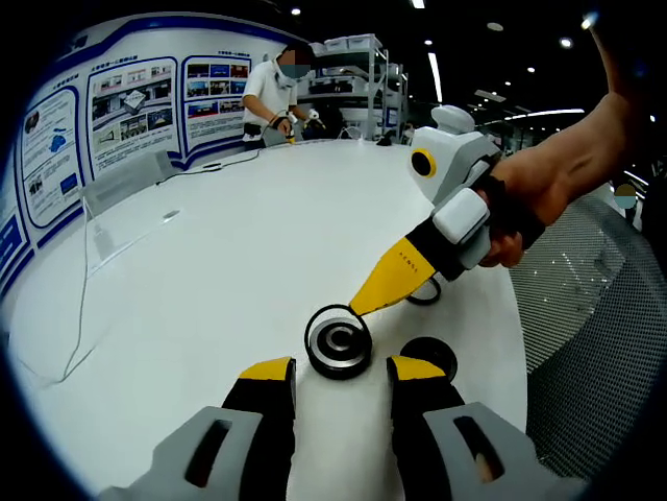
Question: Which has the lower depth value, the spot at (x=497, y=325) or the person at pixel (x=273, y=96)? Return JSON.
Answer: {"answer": "spot at (x=497, y=325)"}

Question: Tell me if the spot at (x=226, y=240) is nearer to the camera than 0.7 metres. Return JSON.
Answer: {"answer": true}

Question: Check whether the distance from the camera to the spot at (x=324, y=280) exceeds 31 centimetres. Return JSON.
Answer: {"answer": false}

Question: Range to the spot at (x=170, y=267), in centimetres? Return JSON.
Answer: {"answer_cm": 22.2}

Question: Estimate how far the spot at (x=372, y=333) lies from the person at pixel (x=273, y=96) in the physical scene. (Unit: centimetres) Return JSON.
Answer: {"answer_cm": 158.0}

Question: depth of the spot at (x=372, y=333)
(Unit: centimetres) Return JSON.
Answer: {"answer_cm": 16.4}

